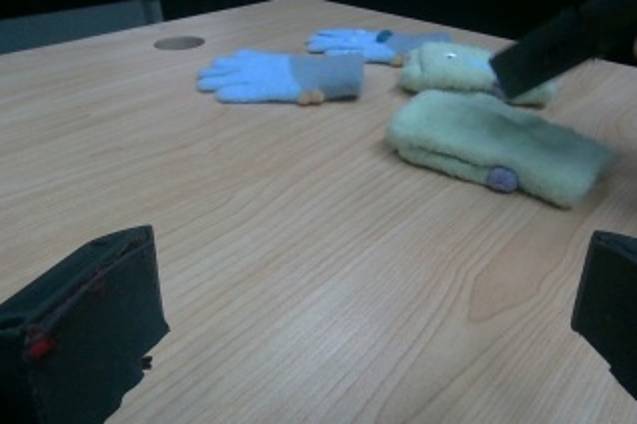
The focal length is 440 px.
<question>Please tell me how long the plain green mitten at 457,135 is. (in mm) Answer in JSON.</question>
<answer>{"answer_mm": 108}</answer>
